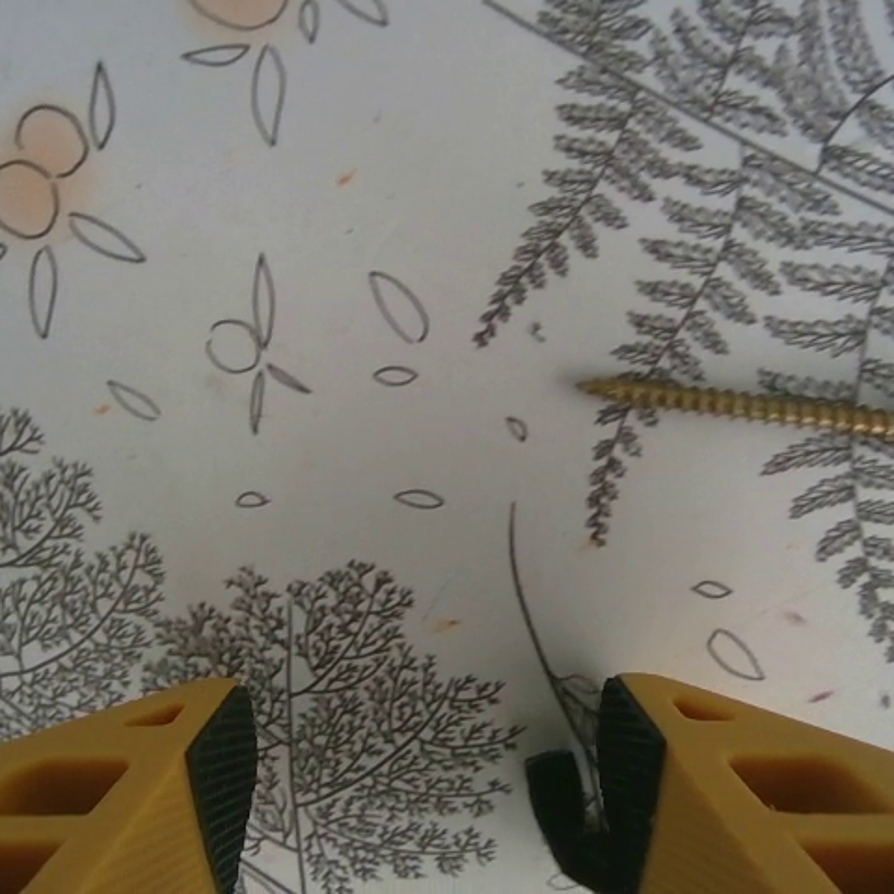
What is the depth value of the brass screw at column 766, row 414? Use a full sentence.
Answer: From where the picture was taken, the brass screw at column 766, row 414 is about 0.084 metres away.
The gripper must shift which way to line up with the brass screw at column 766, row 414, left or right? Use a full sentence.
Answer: The side of the gripper that the brass screw at column 766, row 414 is on is the right.
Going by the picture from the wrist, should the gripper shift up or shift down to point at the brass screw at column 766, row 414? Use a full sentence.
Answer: Seen from the hand camera, aiming at the brass screw at column 766, row 414 calls for a shift up.
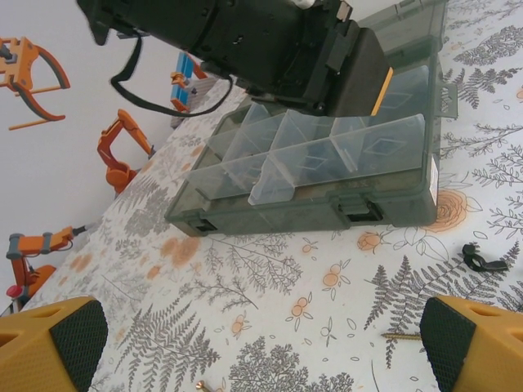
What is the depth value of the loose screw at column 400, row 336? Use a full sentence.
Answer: From where the picture was taken, the loose screw at column 400, row 336 is about 0.205 metres away.
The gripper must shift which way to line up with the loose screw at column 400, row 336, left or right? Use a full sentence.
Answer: The side of the gripper that the loose screw at column 400, row 336 is on is the right.
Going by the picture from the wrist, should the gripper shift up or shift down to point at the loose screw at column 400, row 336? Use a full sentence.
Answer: Seen from the hand camera, aiming at the loose screw at column 400, row 336 calls for a shift down.
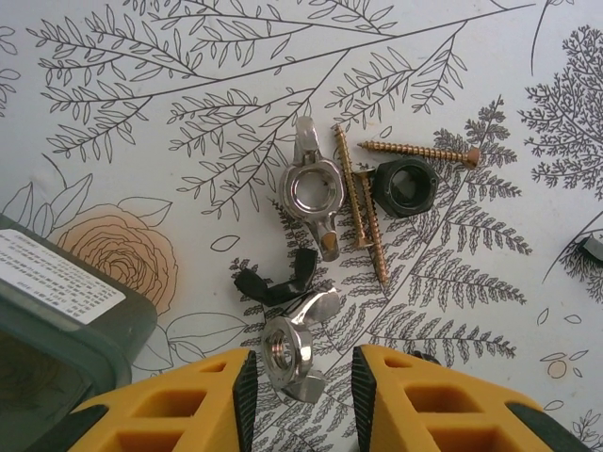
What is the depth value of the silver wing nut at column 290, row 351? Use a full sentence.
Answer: From where the picture was taken, the silver wing nut at column 290, row 351 is about 0.118 metres away.
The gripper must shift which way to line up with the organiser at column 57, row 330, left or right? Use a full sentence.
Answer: The side of the gripper that the organiser at column 57, row 330 is on is the left.
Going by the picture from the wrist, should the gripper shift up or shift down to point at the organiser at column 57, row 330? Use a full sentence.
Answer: Seen from the hand camera, aiming at the organiser at column 57, row 330 calls for a shift up.
